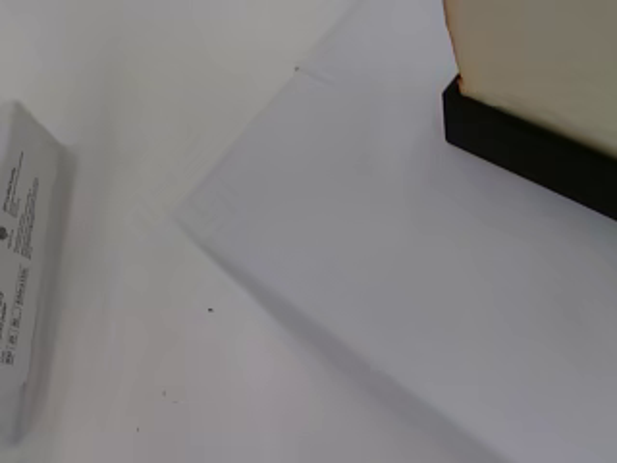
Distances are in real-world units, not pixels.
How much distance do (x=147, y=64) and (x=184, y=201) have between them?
5.30 inches

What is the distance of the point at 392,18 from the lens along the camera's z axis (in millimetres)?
402

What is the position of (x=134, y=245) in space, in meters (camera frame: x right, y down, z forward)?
(-0.118, 0.010, 0.392)

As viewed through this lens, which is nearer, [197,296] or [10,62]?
[197,296]

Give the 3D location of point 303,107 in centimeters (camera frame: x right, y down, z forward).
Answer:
(-0.5, -8.4, 39.4)

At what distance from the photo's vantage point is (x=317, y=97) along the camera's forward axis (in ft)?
1.286

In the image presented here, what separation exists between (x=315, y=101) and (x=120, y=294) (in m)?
0.179

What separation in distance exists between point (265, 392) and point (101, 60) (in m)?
0.304

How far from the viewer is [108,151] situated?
0.431 m

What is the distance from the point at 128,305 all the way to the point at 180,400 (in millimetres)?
73

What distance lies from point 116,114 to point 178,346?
7.61 inches

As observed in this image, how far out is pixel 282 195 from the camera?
364 mm

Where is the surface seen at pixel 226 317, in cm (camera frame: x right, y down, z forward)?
(-5.1, 5.2, 35.4)

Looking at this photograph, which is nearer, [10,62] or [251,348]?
[251,348]

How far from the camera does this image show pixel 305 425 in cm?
31.8

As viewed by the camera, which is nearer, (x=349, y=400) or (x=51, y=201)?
(x=349, y=400)

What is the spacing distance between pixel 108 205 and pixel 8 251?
2.84 inches

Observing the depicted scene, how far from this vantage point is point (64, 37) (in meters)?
0.495

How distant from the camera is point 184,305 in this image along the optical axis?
364 mm

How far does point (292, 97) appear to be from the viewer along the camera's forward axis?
1.317ft

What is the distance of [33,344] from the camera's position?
373 millimetres
